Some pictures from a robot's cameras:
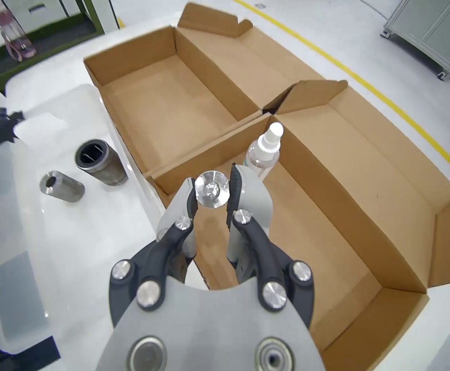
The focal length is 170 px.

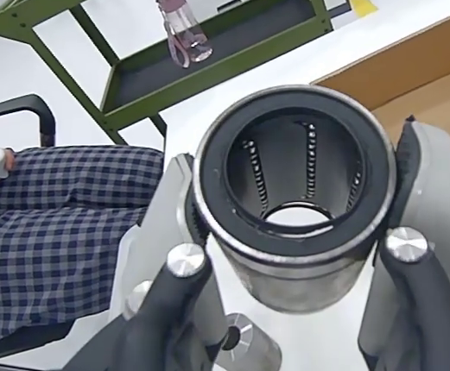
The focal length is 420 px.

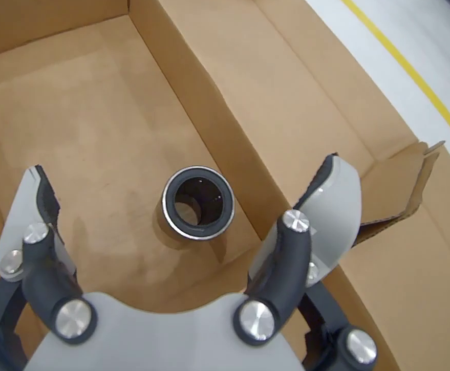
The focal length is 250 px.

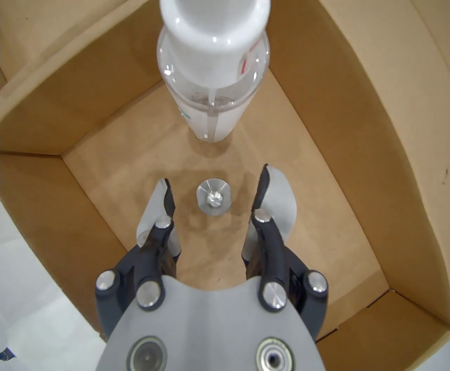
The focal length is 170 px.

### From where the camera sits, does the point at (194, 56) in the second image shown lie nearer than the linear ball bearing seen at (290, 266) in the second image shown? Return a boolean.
False

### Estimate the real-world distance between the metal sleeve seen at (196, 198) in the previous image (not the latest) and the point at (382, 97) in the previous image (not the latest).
About 30.0 cm.

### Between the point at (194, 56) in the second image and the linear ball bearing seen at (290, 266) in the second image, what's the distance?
Around 117.7 cm.

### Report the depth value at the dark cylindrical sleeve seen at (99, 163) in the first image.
It's about 23.0 cm away.

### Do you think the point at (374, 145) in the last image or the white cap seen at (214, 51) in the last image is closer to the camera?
It looks like the white cap seen at (214, 51) in the last image is nearer.

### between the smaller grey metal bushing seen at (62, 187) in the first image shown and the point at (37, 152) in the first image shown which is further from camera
The point at (37, 152) in the first image shown sits farther back.

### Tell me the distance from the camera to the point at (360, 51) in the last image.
Its depth is about 8.5 cm.

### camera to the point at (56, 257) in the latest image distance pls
Roughly 9.9 cm.

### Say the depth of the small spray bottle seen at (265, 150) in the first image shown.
The camera is 18.7 cm from the small spray bottle seen at (265, 150) in the first image shown.

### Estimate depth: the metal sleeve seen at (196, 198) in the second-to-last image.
Around 21.7 cm.

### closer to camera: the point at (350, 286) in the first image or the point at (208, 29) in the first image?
The point at (350, 286) in the first image, it seems.

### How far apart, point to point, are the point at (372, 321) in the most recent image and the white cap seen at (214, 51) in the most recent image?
Just about 27.0 cm.

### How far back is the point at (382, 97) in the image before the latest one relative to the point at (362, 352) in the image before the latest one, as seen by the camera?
I'd say 26.9 cm.

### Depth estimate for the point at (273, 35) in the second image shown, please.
Roughly 107.5 cm.

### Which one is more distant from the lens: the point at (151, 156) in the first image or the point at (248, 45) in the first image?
The point at (248, 45) in the first image, I'd say.

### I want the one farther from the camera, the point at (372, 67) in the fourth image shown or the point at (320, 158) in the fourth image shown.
The point at (320, 158) in the fourth image shown is the farther one.

